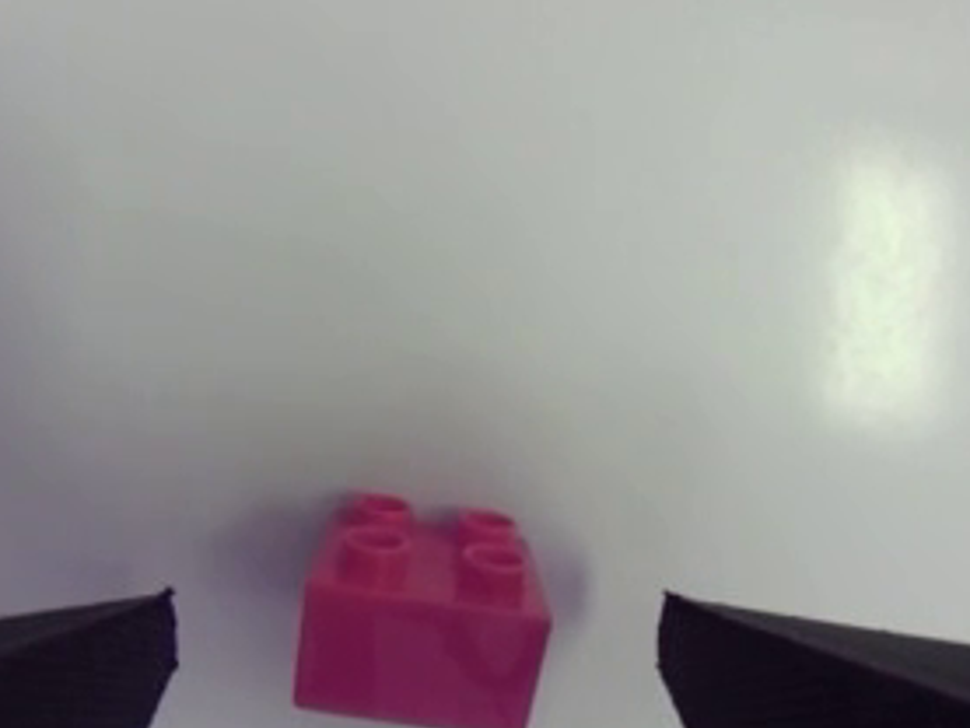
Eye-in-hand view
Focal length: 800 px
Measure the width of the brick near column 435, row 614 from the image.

29 mm

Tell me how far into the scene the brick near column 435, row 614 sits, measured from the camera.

The depth is 92 mm.

